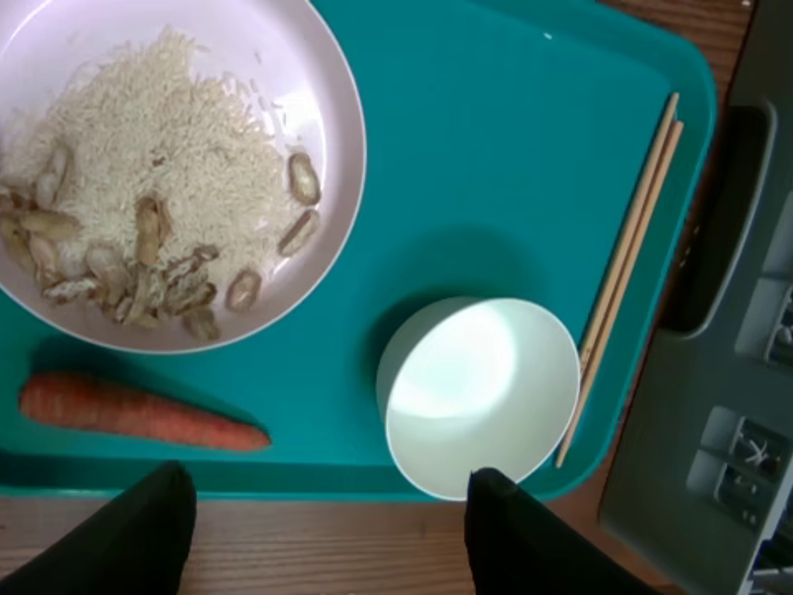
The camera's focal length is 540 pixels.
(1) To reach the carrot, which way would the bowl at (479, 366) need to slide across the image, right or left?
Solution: Left
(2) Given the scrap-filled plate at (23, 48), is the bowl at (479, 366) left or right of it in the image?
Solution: Right
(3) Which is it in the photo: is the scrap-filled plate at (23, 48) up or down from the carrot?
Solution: Up
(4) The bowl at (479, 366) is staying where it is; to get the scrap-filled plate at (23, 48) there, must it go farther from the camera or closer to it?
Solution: Farther
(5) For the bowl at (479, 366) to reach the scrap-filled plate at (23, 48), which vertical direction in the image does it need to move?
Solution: Up
